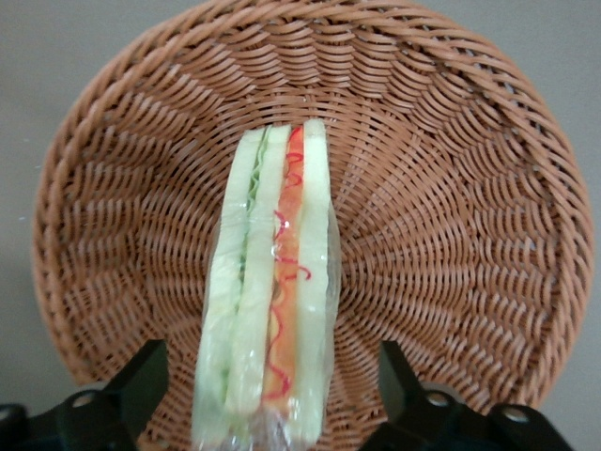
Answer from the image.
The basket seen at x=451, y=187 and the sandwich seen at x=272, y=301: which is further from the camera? The basket.
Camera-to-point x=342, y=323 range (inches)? 9.5 inches.
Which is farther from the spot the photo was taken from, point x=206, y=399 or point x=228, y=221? Point x=228, y=221.
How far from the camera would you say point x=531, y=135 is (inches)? 6.6 inches.
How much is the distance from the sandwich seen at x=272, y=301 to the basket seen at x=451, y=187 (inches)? 5.3 inches.
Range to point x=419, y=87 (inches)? 7.2 inches.
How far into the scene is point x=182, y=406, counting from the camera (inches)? 9.5 inches.
